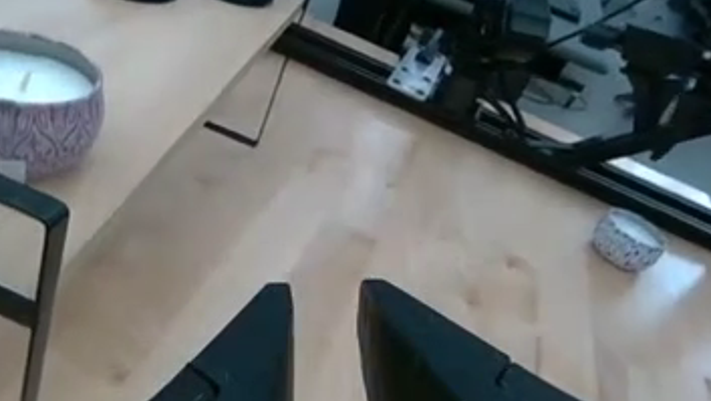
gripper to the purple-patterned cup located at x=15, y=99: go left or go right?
Left
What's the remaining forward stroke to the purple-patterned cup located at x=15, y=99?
11.3 cm
